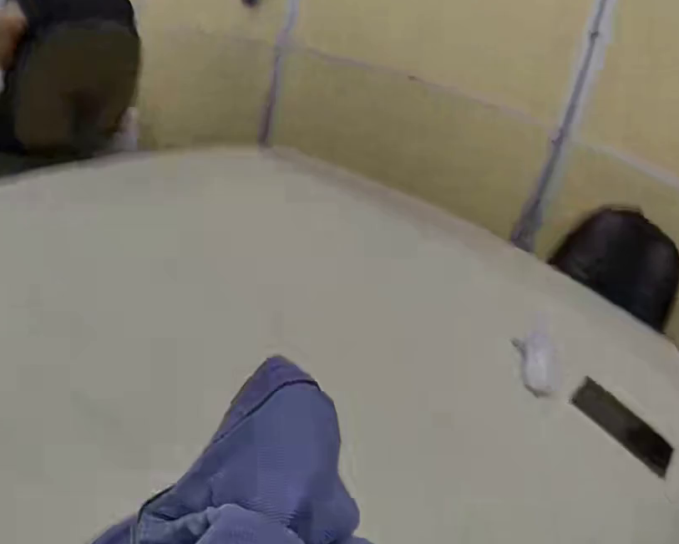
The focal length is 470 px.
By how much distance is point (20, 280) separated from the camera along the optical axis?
1.588 ft

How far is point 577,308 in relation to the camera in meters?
0.79

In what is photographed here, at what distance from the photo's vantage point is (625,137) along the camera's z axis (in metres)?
1.04

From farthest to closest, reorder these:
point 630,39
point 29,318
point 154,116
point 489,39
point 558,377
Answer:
point 154,116 → point 489,39 → point 630,39 → point 558,377 → point 29,318

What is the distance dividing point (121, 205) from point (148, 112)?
5.296 feet

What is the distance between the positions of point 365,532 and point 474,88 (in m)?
1.21

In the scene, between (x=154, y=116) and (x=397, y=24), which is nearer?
(x=397, y=24)

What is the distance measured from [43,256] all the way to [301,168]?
0.67 m

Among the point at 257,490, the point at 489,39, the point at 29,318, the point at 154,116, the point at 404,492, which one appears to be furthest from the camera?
the point at 154,116

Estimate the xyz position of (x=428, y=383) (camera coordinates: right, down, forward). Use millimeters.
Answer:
(97, 117, 498)

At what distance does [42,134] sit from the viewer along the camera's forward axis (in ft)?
3.41

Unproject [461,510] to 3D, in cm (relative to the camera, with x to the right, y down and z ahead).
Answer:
(10.9, 19.5, 35.9)

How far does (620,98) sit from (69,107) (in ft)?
4.46

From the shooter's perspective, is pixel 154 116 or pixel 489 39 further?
pixel 154 116

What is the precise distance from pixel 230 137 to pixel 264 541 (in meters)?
1.87

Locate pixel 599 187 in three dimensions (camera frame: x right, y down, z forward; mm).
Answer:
(659, -227, 1101)

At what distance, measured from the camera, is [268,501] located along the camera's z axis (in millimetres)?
98

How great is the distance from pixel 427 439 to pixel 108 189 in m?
0.68

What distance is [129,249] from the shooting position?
600mm

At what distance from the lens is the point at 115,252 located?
587 millimetres

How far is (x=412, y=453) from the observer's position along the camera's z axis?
40.5 centimetres

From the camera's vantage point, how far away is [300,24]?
1.52m

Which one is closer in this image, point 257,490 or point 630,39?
point 257,490
